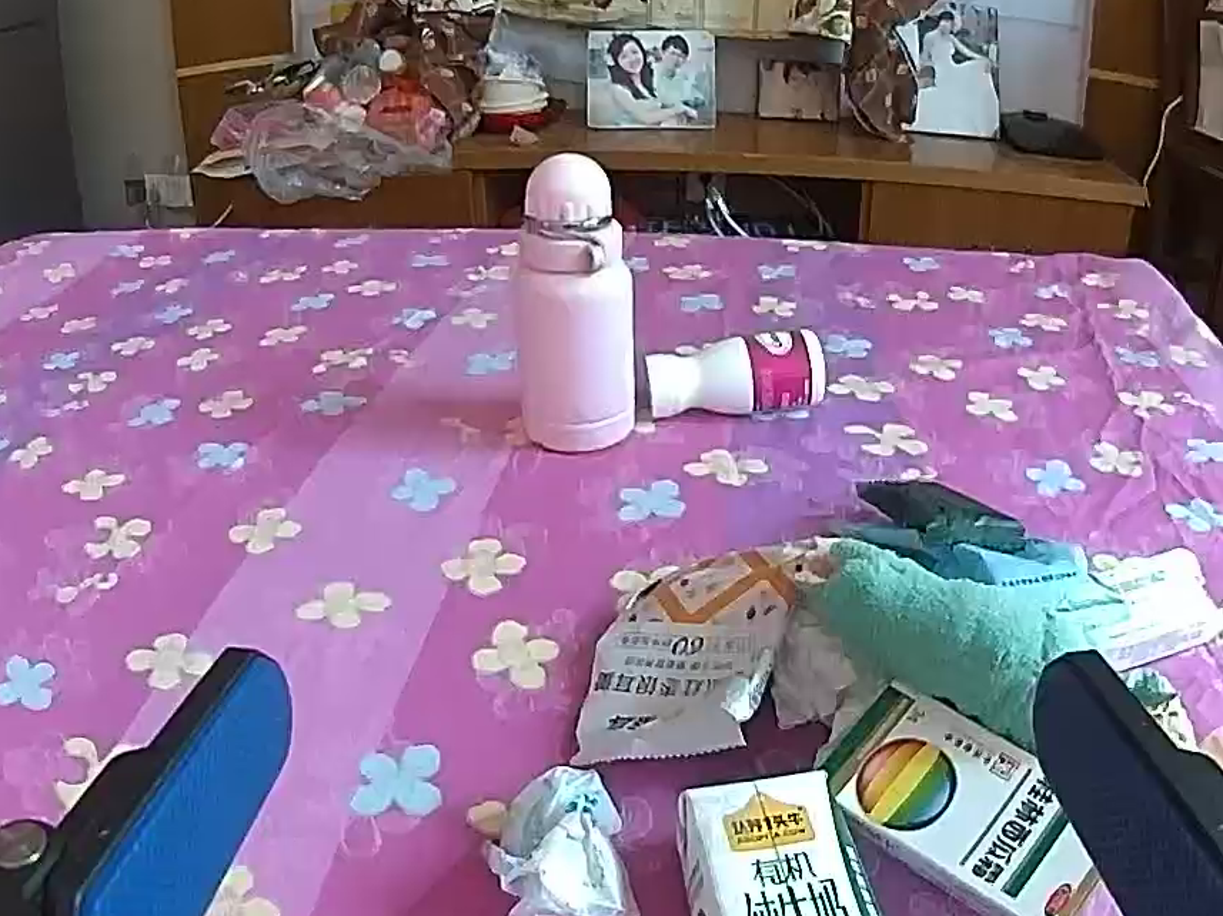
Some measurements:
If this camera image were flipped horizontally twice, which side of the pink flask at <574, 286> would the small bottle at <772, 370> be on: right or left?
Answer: Right
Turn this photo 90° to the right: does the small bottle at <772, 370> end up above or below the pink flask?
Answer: Below
